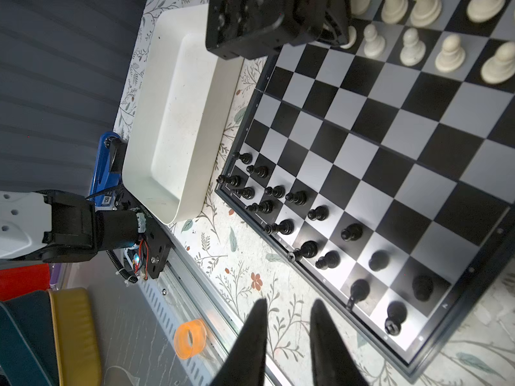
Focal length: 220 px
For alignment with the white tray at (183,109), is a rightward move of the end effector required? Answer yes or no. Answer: No
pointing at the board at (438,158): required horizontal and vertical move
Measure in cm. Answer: right 10.3, up 3.8
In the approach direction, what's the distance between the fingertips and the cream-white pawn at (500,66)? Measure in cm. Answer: 7.9
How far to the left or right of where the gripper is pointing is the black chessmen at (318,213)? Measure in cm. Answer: right 2.6
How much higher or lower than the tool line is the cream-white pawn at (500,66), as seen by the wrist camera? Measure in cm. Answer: up 9.0
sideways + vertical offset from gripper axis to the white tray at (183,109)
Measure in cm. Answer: left 16.9, up 3.6
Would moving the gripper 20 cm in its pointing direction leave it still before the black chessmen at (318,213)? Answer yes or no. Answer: No
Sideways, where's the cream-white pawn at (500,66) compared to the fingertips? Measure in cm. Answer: right 12.5
